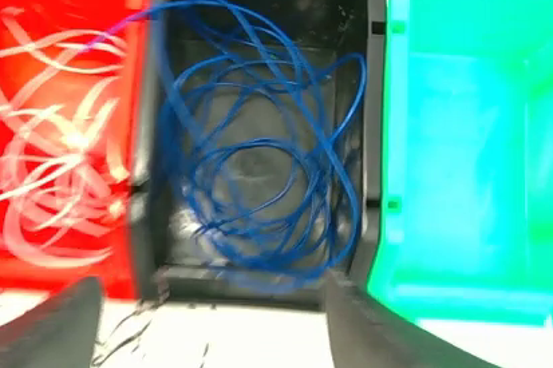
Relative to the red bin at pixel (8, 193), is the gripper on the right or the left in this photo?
Right
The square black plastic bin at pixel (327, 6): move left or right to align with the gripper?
Left
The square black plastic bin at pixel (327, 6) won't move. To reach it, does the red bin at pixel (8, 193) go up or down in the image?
Up
